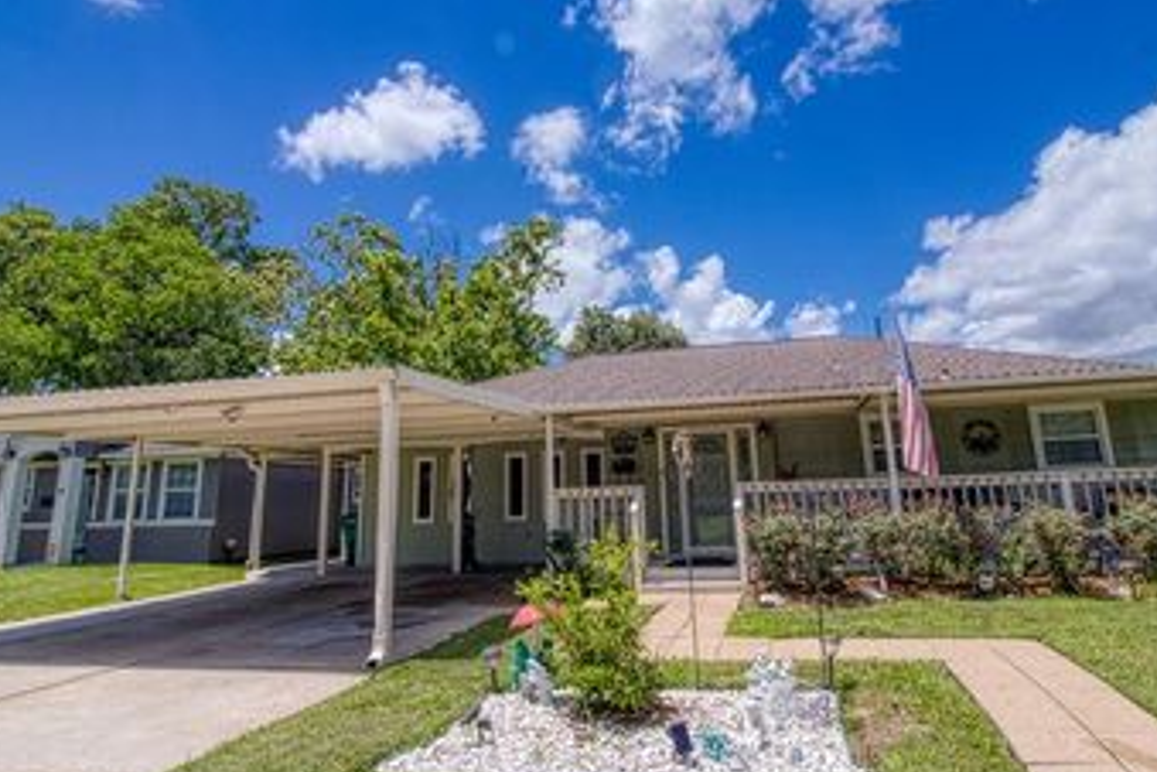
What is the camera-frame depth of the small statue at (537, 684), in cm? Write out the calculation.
Edge pixels: (534, 657), (535, 704)
Actual size parallel to the image plane ≈ 33.3 cm
Size in pixels = √((535 − 534)² + (704 − 657)²) = 47 px
Focal length ≈ 760 px
Distance from the camera = focal length × actual size ÷ size in pixels = 760 × 33.3 ÷ 47 = 538.5 cm
